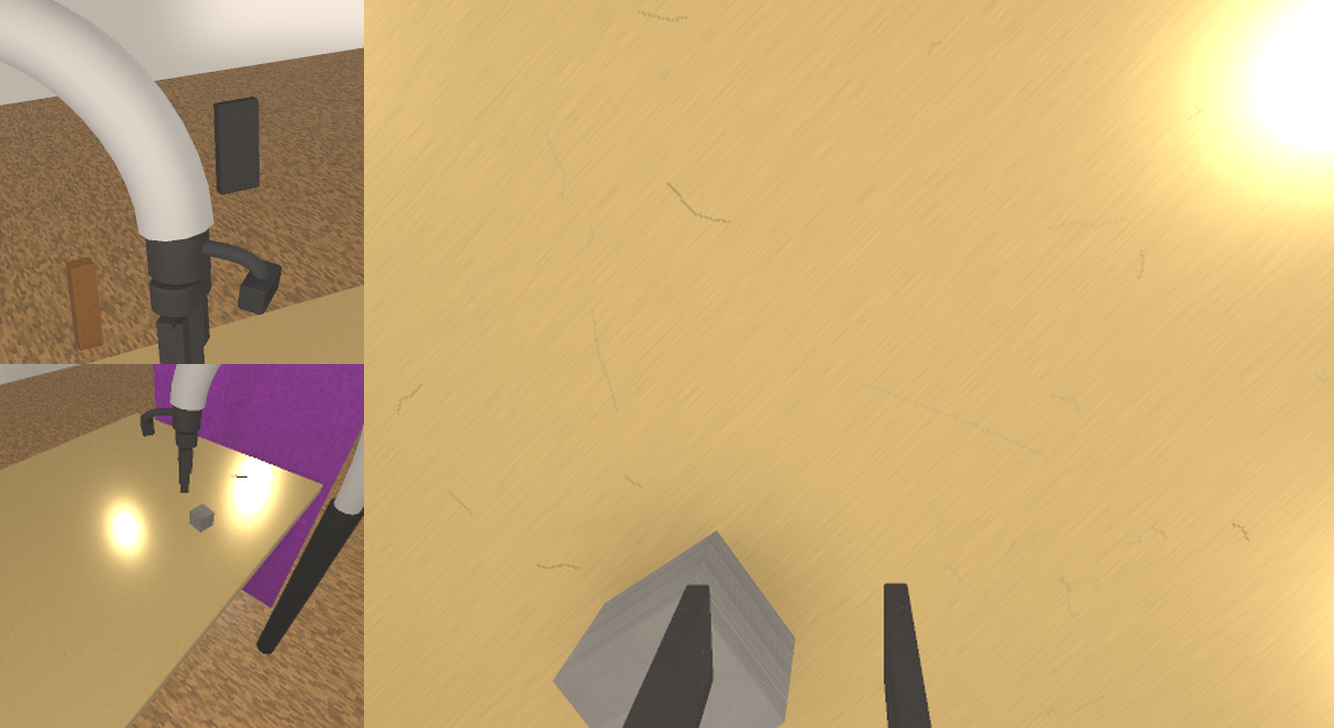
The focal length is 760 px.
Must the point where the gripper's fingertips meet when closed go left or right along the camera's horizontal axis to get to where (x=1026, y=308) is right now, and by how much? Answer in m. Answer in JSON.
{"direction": "right", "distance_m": 0.062}

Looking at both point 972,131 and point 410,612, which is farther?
point 410,612

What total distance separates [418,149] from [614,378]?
0.279ft

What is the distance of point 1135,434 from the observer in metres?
0.231

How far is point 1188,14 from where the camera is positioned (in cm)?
21.2

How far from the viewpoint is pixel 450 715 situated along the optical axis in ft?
0.800

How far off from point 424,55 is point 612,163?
0.059m

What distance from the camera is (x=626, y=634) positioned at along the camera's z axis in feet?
0.636

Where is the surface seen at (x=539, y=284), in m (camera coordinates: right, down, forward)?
(-0.090, -0.023, 0.223)

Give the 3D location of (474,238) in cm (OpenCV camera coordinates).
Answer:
(-10.9, -3.6, 22.1)

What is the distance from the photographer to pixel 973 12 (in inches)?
8.35

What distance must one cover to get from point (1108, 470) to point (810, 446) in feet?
0.301

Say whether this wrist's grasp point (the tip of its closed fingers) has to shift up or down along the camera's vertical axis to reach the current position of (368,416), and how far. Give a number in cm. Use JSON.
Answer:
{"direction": "up", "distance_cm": 3.5}

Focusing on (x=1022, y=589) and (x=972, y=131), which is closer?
(x=972, y=131)

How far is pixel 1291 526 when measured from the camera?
23.6 centimetres

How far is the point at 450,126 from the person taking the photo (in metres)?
0.216

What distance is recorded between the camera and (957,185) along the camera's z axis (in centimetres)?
21.9

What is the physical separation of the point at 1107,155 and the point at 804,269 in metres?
0.093

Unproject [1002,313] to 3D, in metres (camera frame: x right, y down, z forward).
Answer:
(0.046, -0.015, 0.225)

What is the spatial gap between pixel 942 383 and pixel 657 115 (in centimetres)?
11.3

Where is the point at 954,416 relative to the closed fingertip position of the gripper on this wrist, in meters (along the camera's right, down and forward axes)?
(0.042, -0.035, 0.085)

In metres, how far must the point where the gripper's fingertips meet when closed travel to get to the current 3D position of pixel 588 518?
0.114

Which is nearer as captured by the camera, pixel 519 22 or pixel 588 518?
pixel 519 22

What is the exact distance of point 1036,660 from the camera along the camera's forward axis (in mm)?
242

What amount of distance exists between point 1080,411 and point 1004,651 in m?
0.080
